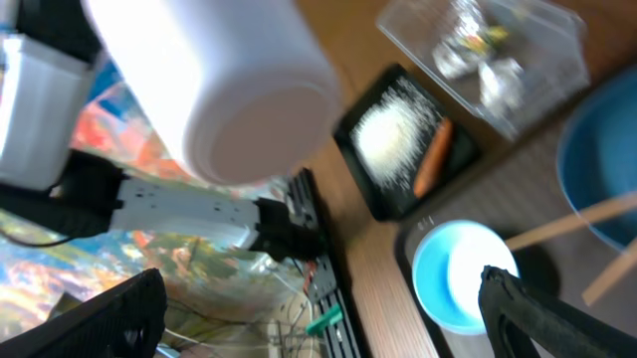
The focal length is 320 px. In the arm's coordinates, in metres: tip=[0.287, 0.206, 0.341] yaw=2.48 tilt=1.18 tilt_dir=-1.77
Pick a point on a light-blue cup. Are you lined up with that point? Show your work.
Light-blue cup: pixel (430, 269)
Where the gripper would land if it went straight down: (594, 350)
Offset right in the picture ≈ -0.135 m
Offset up in the picture ≈ 0.097 m
Picture right, in the arm's axes = (cos(yaw), sin(yaw)) = (cos(2.48), sin(2.48)) = (-0.789, 0.614)
Picture up, in the arm's axes = (-sin(yaw), cos(yaw)) = (-0.614, -0.789)
Move = offset right · picture right + offset up · picture up = -0.135 · (-0.789, 0.614) + 0.097 · (-0.614, -0.789) = (0.047, -0.159) m
Target = tip + move = (0.287, 0.206) + (0.047, -0.159) = (0.334, 0.047) m
Length of the move = √(0.047² + (-0.159)²) = 0.166 m
Lined up (within 0.02 m)? 0.166 ≥ 0.02, so no
